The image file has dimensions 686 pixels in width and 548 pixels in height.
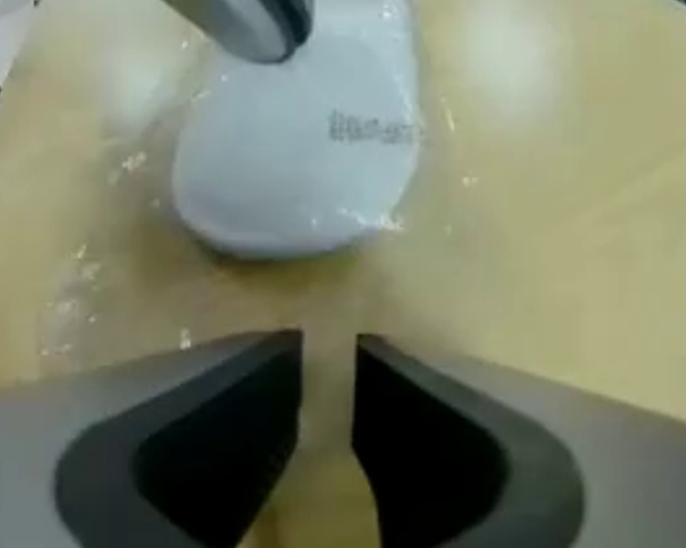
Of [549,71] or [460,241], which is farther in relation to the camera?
[549,71]

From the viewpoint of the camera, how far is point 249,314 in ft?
0.432

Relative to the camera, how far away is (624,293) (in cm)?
13.6

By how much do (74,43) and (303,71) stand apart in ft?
0.627

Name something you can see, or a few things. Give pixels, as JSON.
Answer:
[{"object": "slipper", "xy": [301, 147]}]

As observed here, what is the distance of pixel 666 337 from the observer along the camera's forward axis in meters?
0.127

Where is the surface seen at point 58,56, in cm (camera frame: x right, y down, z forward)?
(-19.7, -13.3, 20.1)

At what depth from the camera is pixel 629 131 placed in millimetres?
178

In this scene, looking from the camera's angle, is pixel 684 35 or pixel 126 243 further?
pixel 684 35

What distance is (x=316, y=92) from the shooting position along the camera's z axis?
0.155 metres

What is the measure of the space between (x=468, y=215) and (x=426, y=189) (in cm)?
2.0

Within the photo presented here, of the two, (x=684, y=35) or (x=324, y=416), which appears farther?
(x=684, y=35)

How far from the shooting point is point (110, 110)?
0.574 ft

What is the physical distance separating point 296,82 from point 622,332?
0.164 meters

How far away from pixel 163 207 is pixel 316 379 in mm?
89

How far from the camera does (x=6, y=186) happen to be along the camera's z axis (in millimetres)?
149

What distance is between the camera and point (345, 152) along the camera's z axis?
146 mm

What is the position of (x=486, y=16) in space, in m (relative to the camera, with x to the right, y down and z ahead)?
(0.109, -0.180, 0.234)
